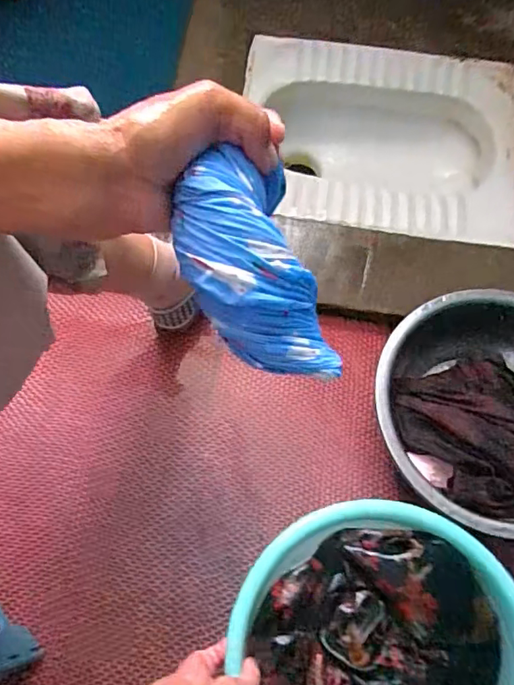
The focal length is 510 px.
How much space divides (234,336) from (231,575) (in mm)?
487

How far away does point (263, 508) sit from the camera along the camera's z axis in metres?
0.714

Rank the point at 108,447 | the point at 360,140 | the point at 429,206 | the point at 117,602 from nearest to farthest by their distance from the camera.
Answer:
the point at 117,602 → the point at 108,447 → the point at 429,206 → the point at 360,140

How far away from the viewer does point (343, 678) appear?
0.522 metres

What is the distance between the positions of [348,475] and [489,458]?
0.186m

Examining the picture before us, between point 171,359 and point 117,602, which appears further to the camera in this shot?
point 171,359

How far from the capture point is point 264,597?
55.0 cm

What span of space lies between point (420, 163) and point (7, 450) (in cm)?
85.0

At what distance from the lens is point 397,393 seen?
709 mm

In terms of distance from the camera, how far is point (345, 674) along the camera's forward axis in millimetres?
523

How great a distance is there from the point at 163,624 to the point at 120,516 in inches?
5.91

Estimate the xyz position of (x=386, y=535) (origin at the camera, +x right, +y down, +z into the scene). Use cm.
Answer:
(14.5, 22.0, 58.3)

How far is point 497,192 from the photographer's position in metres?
0.834

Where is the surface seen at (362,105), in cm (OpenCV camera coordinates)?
(18.0, -41.4, 91.0)

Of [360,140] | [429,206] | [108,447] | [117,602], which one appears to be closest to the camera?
[117,602]

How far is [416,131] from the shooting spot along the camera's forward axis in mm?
918

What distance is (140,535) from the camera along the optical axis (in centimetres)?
69.5

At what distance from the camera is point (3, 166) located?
0.263 metres

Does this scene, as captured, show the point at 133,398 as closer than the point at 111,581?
No

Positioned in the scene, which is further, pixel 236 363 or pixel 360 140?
pixel 360 140

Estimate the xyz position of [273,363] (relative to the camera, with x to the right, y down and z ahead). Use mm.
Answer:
(9, 13, 307)

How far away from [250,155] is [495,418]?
511mm

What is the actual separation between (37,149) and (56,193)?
0.023 m
